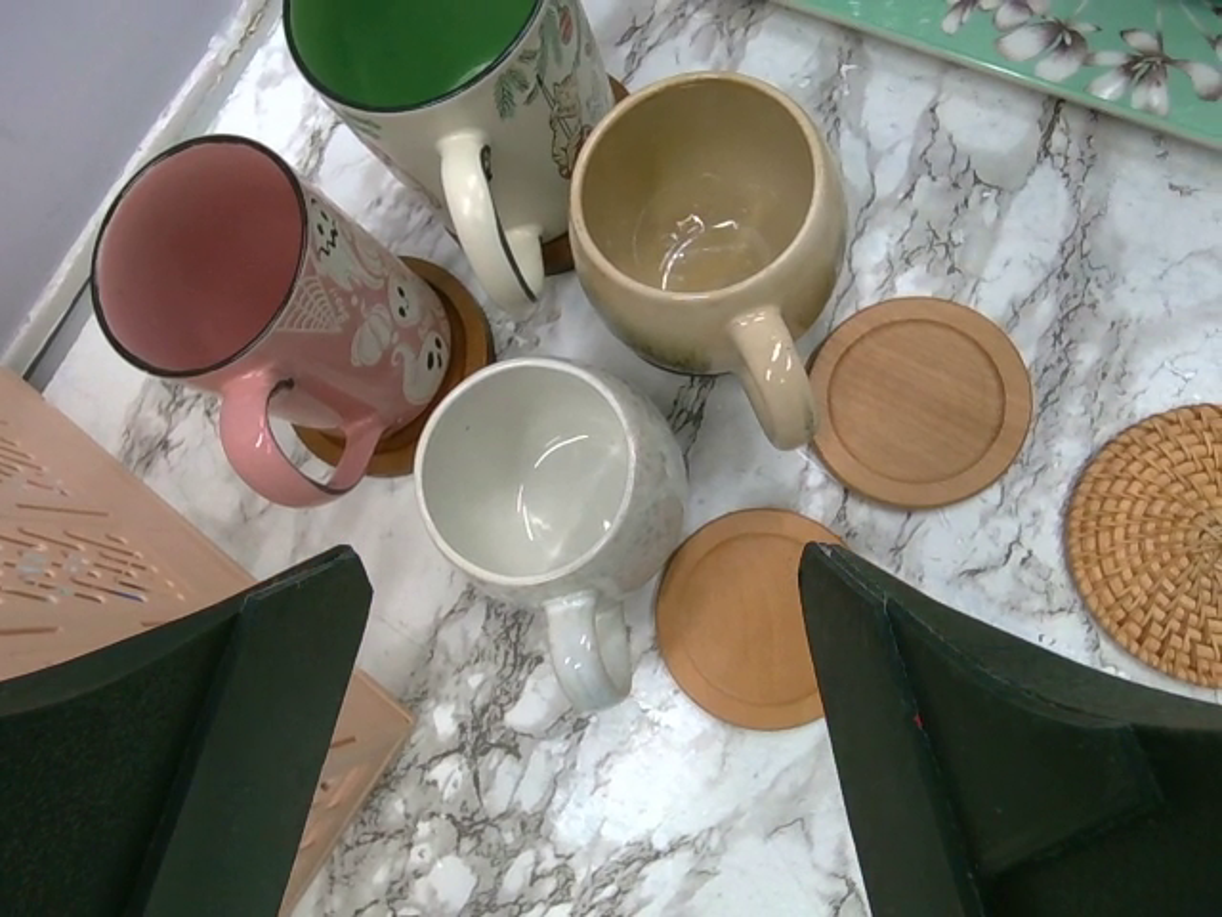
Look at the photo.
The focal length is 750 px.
Operator: In this image, is the tan cup at pixel (707, 209) narrower than 2 inches?
Robot: no
Operator: How far does the cream mug at pixel (548, 469) lie from the point of view of this shot? Roughly is fine.
Robot: approx. 13 inches
Operator: hey which is further back, the green mug at pixel (478, 96) or the tan cup at pixel (707, 209)
Robot: the tan cup
